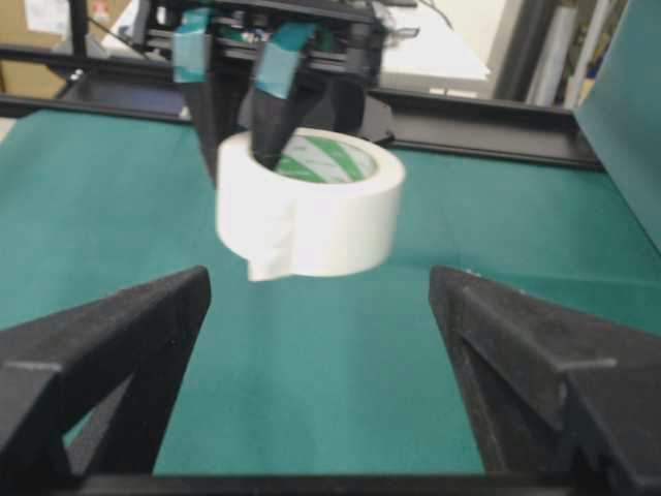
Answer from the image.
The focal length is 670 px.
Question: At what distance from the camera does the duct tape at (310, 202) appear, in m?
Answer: About 0.287 meters

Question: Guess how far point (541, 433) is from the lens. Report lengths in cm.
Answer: About 11.7 centimeters

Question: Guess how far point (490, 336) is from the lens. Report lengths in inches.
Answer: About 4.6 inches

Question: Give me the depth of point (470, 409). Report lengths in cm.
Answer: About 13.0 centimeters

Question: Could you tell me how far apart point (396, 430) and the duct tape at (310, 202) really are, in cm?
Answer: About 21.4 centimeters

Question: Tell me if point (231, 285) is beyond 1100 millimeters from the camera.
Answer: No

